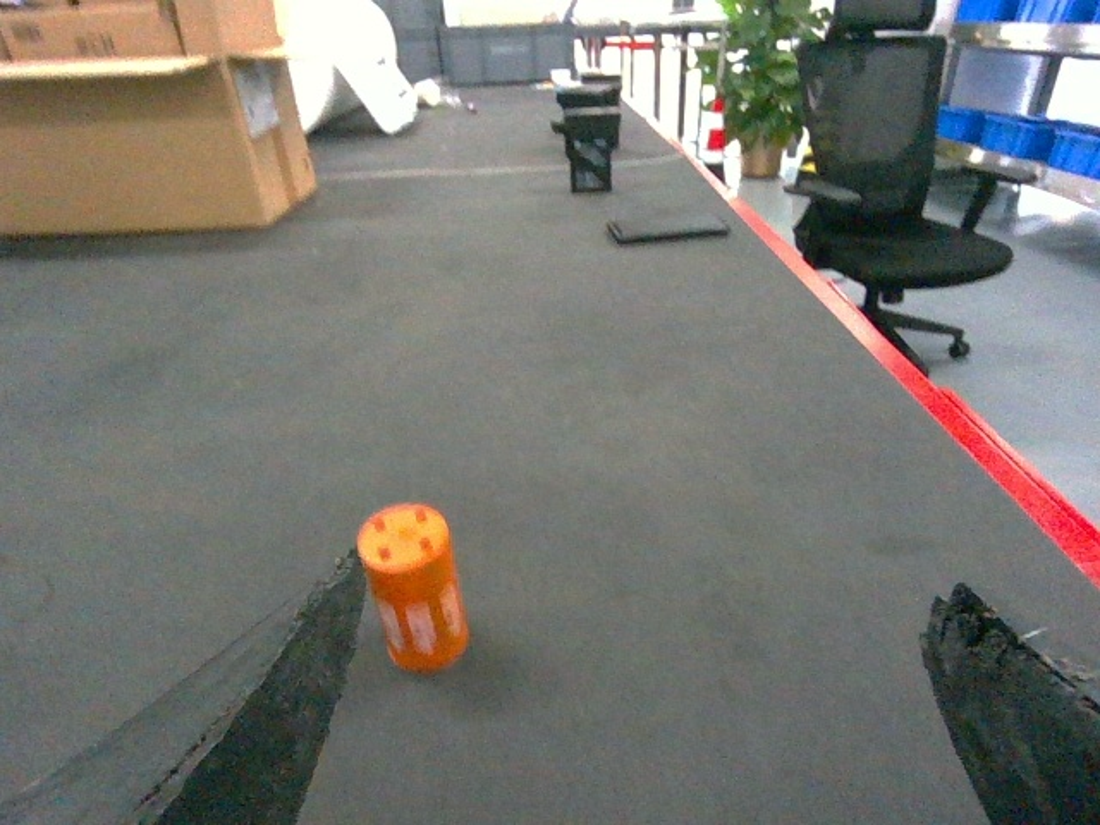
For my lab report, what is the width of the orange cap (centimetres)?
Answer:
Approximately 4.1 cm.
